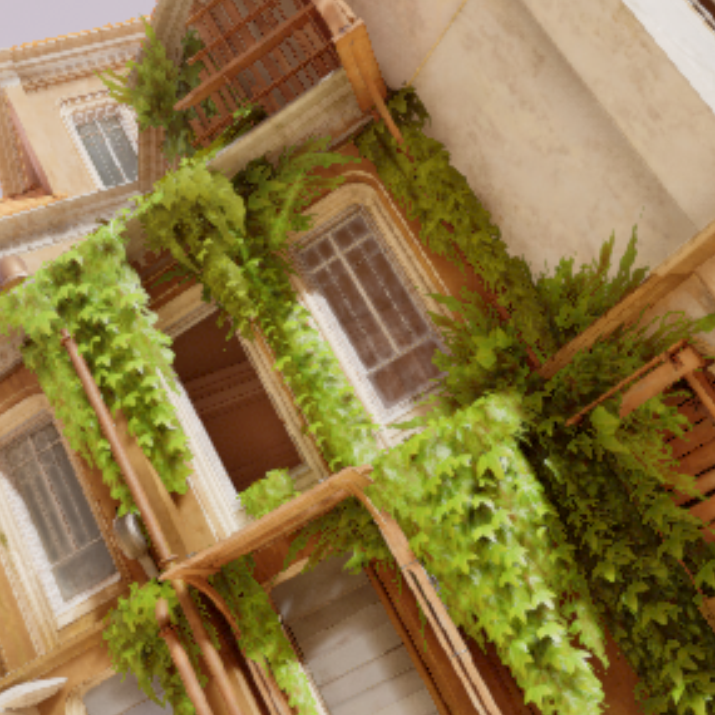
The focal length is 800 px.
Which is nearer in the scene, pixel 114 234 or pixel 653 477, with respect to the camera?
pixel 653 477

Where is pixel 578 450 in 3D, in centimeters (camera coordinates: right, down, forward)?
(231, 105, 891)

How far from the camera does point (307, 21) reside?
1129 centimetres

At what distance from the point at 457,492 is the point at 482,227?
3079mm

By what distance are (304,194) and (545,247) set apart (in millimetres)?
3140

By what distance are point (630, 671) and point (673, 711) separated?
0.63m

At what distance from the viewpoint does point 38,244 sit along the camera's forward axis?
1538 centimetres

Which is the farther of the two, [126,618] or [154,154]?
[154,154]

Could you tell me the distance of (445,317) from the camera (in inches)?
390

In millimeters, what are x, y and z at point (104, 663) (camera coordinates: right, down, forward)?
(-3276, 3953, 9608)

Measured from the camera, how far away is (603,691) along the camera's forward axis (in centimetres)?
870

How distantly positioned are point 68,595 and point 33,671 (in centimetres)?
114

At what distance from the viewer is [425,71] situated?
1027 centimetres

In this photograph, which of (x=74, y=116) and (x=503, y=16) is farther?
(x=74, y=116)

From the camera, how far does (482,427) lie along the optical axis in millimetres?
9105

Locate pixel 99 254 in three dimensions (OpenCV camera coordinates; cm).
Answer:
(-344, -132, 1049)

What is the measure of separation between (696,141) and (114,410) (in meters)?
6.97

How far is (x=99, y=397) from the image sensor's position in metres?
10.0

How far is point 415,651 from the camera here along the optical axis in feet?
29.6

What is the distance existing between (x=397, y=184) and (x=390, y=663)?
581cm

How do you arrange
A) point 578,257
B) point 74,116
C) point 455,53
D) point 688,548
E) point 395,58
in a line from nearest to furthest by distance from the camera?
point 688,548, point 578,257, point 455,53, point 395,58, point 74,116

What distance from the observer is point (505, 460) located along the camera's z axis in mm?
8969

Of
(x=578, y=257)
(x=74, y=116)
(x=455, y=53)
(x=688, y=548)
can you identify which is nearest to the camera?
(x=688, y=548)
